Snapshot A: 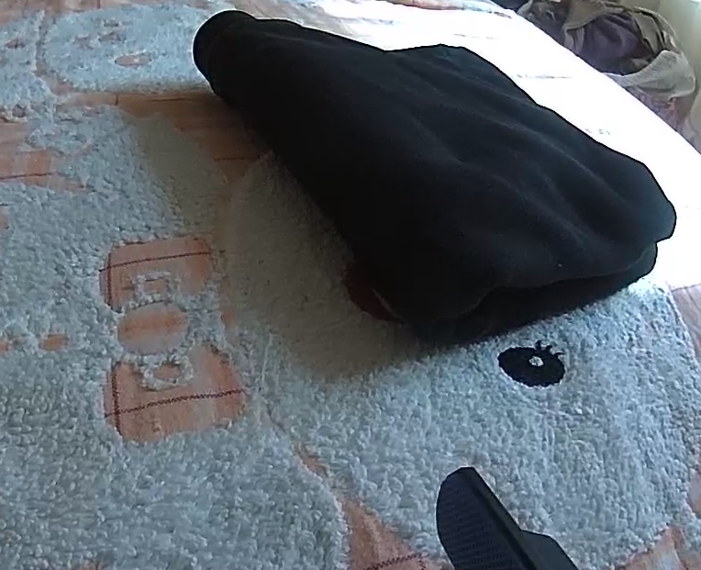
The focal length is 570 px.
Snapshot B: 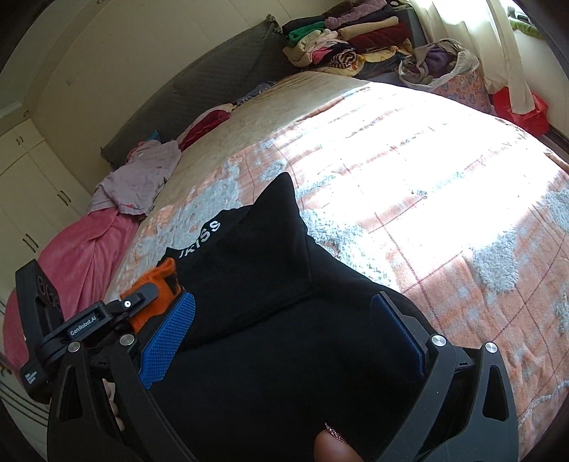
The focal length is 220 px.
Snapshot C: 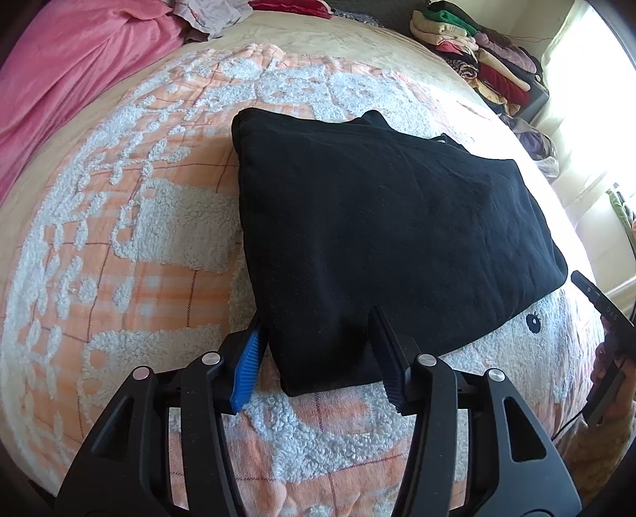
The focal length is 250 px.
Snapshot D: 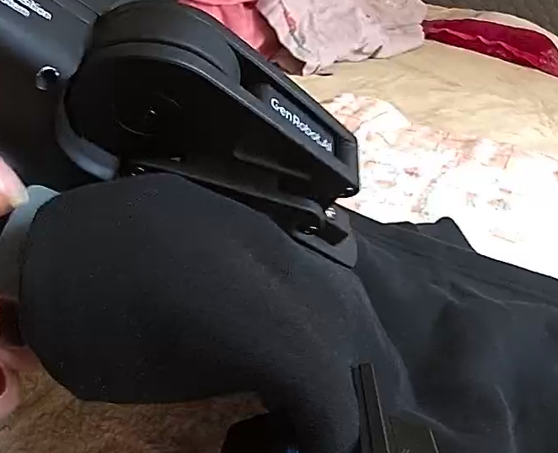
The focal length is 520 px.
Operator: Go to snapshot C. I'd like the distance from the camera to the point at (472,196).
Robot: Maybe 20.7 cm.
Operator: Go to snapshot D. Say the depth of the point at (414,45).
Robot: Somewhere near 120.1 cm.
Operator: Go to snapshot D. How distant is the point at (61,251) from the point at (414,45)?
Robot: About 125.9 cm, straight-line.
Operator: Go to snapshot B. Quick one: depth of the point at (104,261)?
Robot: About 58.2 cm from the camera.
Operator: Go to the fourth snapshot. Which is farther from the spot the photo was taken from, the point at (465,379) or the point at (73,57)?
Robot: The point at (465,379) is further.
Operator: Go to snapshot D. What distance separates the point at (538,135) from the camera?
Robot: It's roughly 64.5 cm from the lens.
